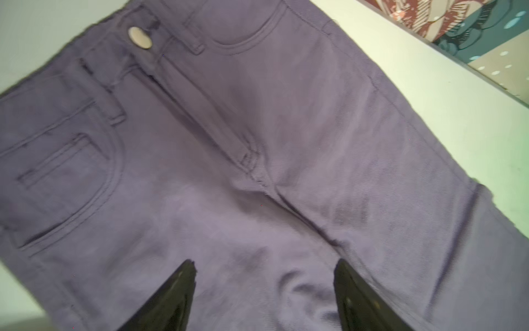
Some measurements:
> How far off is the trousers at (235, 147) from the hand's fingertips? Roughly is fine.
12 centimeters
